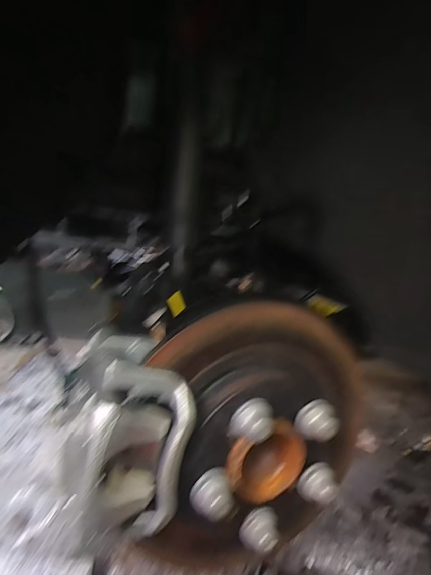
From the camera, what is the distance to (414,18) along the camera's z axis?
1.421 ft

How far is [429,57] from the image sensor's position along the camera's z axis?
17.79 inches

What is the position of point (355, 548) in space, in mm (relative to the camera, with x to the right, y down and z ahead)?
(762, 1419, 1906)

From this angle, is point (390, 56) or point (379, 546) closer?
point (390, 56)

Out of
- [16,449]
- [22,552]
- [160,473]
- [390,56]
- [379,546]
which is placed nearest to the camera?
[160,473]

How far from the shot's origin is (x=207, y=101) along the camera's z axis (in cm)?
47.9

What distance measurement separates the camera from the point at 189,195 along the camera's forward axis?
1.477ft

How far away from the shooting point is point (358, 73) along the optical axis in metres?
0.484

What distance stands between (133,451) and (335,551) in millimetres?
2180

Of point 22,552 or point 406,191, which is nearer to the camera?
point 406,191

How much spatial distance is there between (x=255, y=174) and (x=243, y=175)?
19 mm

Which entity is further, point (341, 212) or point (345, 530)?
point (345, 530)

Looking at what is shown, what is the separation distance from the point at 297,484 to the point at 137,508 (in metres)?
0.141

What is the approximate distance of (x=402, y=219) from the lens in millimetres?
556

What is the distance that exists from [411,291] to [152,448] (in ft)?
1.609

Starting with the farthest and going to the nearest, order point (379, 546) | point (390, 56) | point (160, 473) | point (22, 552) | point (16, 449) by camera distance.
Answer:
1. point (16, 449)
2. point (379, 546)
3. point (22, 552)
4. point (390, 56)
5. point (160, 473)

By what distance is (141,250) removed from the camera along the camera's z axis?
5.195 ft

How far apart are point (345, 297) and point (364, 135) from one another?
0.884ft

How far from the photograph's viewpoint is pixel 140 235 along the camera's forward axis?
0.670 meters

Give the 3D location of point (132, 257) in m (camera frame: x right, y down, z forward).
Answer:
(-0.357, -0.131, 1.510)

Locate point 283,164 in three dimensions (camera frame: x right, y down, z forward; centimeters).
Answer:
(10.8, -19.5, 55.7)

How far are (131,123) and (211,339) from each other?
14.45 inches

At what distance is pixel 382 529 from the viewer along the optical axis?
6.727ft
